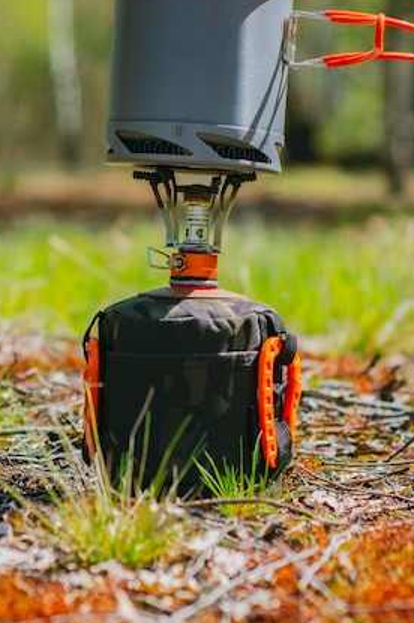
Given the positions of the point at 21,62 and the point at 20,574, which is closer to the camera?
the point at 20,574

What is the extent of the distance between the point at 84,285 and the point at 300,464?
2.41m

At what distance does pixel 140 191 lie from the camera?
47.5 feet

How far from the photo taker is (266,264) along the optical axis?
202 inches

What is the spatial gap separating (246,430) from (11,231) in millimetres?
6858

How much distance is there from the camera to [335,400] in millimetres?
3189

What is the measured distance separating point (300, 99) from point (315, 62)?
1402cm

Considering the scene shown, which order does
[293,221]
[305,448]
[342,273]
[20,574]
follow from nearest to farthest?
[20,574], [305,448], [342,273], [293,221]

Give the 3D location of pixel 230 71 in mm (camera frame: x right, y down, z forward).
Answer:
(48, -490, 2235)

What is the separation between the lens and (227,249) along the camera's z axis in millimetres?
6168

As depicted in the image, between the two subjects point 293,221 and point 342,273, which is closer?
point 342,273

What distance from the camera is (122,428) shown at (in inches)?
90.6

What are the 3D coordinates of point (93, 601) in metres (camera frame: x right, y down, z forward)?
(-0.18, 0.47, 1.82)

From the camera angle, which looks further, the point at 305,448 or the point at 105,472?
the point at 305,448

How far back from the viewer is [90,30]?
29.3 metres

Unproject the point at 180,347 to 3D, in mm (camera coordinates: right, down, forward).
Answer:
(-53, 73, 2240)

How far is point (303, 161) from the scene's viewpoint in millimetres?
16178

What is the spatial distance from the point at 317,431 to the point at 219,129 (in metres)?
1.03

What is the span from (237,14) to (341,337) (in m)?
2.17

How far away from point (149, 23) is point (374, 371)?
6.02 feet

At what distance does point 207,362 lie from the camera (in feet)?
7.40

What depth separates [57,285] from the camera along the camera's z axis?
487 cm

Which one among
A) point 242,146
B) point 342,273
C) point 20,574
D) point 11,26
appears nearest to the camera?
point 20,574
